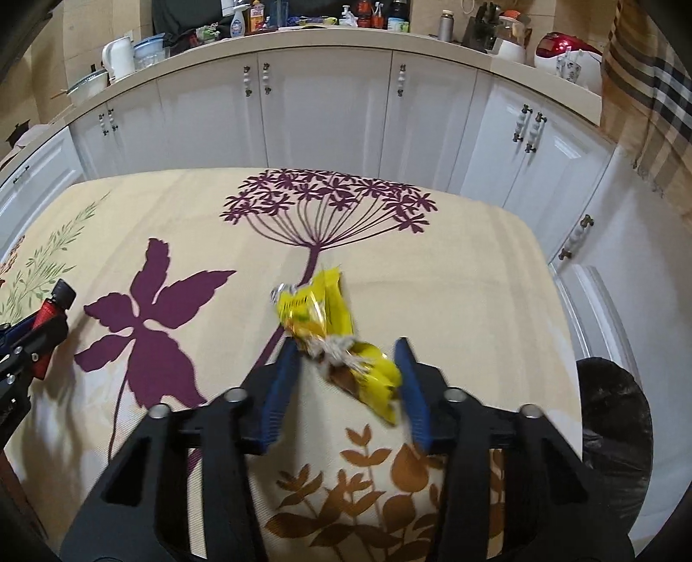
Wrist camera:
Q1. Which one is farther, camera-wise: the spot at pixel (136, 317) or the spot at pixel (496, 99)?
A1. The spot at pixel (496, 99)

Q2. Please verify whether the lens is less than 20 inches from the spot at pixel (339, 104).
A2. No

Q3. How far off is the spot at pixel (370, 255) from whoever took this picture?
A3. Approx. 6.5 inches

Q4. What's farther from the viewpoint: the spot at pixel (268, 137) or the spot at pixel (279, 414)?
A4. The spot at pixel (268, 137)

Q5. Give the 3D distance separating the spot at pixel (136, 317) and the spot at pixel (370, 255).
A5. Approx. 6.2 inches

